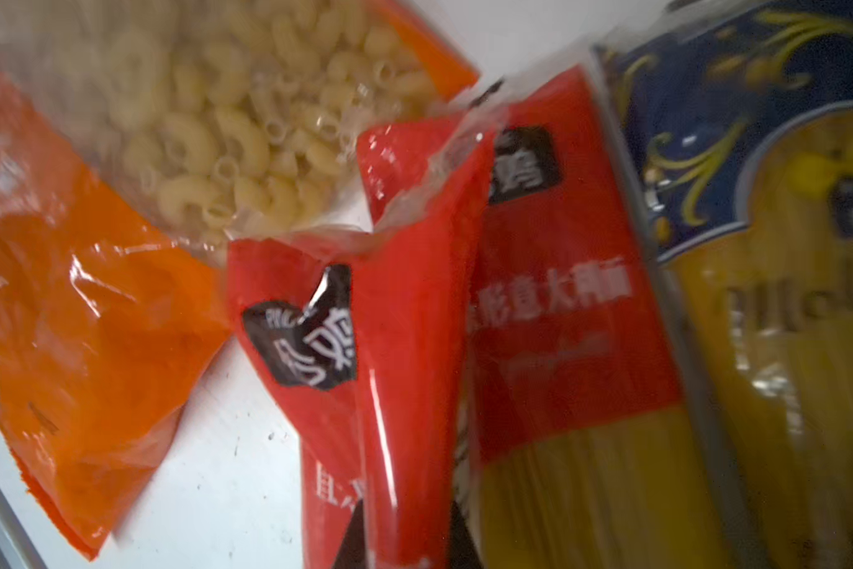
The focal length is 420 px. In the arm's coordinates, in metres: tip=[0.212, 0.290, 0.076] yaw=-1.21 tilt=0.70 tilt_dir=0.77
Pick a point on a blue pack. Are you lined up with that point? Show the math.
Blue pack: pixel (780, 106)
Where the gripper would land if lowered vertically: (402, 518)
Gap right in the image ≈ 0.095 m
Gap up in the image ≈ 0.094 m
Image right, in the arm's axes = (cos(yaw), sin(yaw)) = (cos(-1.21), sin(-1.21)) = (0.353, -0.936)
Image up, in the arm's axes = (-sin(yaw), cos(yaw)) = (0.936, 0.353)
Move = gap right × image right + gap up × image up = 0.095 × (0.353, -0.936) + 0.094 × (0.936, 0.353) = (0.122, -0.056) m
New position = tip + move = (0.212, 0.290) + (0.122, -0.056) = (0.334, 0.234) m
Distance to move = √(0.122² + (-0.056)²) = 0.134 m
Lined up (within 0.02 m)? 0.134 ≥ 0.02, so no
